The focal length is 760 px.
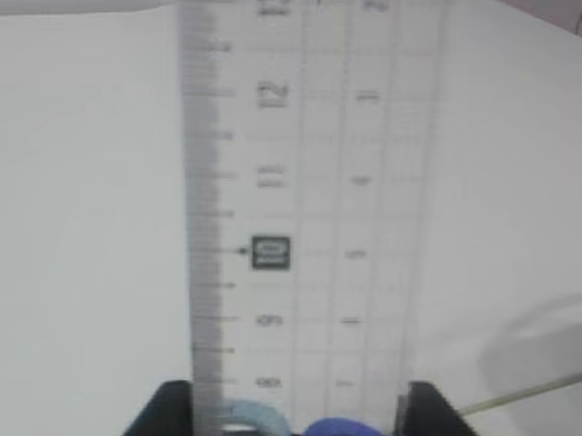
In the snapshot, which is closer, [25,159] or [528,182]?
[25,159]

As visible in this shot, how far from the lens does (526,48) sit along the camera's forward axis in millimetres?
766

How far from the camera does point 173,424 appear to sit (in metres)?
0.101

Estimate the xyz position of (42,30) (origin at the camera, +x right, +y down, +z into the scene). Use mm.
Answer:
(-219, -165, 679)

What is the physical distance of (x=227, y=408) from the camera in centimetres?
10.4

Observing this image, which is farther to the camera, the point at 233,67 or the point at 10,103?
the point at 10,103

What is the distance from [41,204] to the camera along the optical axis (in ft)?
1.406

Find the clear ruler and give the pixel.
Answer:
(308, 168)

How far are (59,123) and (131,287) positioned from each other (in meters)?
0.196

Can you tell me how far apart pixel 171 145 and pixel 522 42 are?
43.8cm

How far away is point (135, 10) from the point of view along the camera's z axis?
2.528 feet

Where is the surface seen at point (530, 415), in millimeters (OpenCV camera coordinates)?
(101, 83, 323)

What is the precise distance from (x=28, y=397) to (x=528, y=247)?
0.284m

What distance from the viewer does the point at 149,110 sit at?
21.71 inches

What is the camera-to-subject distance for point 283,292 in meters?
0.098

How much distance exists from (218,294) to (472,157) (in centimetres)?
46.6

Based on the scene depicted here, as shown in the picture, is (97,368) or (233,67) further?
(97,368)

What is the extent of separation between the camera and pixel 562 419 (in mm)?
323
